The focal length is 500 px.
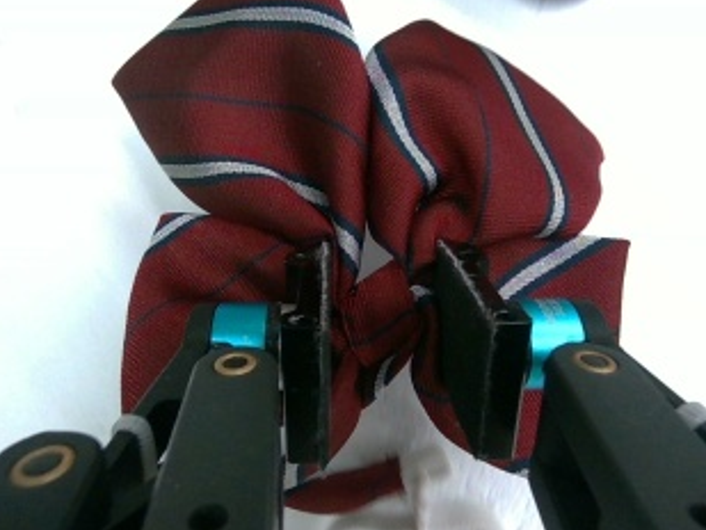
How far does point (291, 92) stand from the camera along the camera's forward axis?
4.01 inches

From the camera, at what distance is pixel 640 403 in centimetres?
6.2

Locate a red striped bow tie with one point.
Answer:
(362, 163)

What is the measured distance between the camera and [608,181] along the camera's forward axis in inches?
6.54

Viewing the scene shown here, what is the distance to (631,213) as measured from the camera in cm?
16.3

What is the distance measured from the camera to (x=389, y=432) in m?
0.150

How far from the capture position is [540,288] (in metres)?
0.109

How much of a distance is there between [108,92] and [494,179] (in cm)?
14.7

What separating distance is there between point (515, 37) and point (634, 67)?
0.042 metres

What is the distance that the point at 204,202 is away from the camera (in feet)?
0.376

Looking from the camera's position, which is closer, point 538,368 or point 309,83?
point 538,368

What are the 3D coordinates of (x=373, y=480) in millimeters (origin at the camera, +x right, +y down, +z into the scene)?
(6, 61, 139)

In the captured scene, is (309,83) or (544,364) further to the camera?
(309,83)

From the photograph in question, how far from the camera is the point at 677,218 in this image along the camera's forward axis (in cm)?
16.2

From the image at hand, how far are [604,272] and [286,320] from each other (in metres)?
0.073

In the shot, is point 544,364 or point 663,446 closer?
point 663,446

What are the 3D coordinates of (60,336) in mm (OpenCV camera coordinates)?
(-93, 23, 153)

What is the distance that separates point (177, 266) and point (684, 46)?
0.189m
